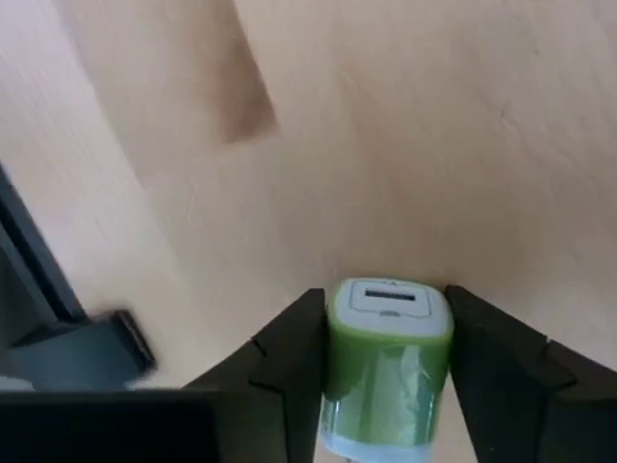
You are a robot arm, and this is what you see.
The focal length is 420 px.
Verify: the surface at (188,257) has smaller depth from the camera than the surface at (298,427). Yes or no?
no

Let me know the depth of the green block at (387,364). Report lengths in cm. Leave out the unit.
8.2

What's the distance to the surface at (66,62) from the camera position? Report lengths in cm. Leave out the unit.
10.7

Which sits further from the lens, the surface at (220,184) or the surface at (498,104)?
surface at (220,184)

